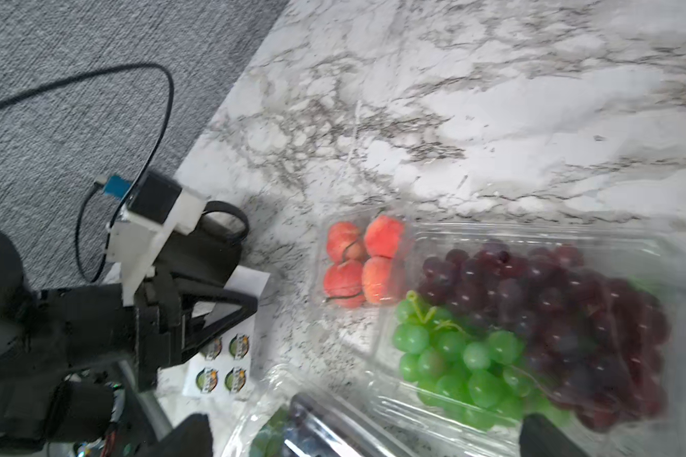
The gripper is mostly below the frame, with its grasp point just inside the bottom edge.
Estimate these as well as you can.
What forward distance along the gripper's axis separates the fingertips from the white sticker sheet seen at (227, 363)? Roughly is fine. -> Around 23 cm
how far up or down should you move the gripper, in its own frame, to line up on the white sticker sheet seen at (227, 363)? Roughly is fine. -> 21 cm down
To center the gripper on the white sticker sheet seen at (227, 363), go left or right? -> Left
